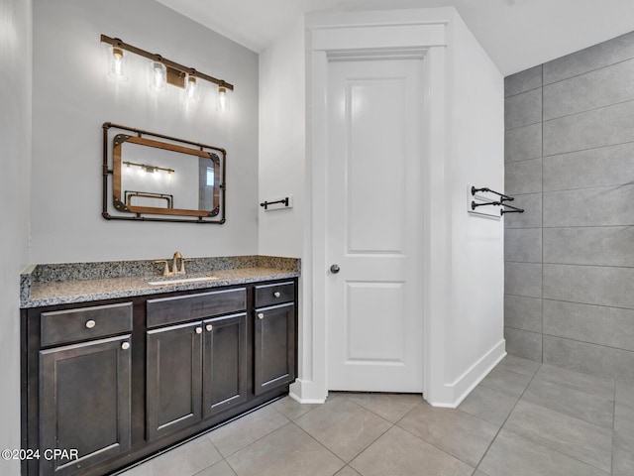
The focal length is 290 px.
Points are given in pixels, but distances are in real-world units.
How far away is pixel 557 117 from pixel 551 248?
1.15 m

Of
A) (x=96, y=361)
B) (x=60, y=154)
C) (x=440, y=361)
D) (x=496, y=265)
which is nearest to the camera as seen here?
(x=96, y=361)

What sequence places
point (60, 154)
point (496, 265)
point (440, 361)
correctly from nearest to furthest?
1. point (60, 154)
2. point (440, 361)
3. point (496, 265)

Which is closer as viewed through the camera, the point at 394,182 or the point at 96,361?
the point at 96,361

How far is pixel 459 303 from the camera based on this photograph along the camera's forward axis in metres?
2.11

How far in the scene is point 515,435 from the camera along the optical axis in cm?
166

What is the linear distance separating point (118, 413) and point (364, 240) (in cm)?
165

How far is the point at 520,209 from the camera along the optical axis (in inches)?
107

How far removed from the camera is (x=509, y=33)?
2260 mm

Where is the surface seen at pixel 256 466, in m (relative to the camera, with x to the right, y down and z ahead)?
(-0.30, 1.12, 1.44)

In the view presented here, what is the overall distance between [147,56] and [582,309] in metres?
3.84

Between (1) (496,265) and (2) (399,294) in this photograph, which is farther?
(1) (496,265)

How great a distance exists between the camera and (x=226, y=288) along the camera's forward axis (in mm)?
1755

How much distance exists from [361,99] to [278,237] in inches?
46.0

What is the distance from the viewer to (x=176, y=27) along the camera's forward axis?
2.08 m

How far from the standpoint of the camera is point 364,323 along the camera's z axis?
210 cm

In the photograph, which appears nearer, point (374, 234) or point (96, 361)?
point (96, 361)

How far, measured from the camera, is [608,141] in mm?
2354

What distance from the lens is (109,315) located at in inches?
52.9

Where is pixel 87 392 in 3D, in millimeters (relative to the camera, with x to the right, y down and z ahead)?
(-998, 670, 1281)

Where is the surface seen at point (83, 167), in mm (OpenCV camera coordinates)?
(-1357, -412, 1713)

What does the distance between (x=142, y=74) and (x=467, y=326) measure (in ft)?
9.40

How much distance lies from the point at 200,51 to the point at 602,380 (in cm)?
402
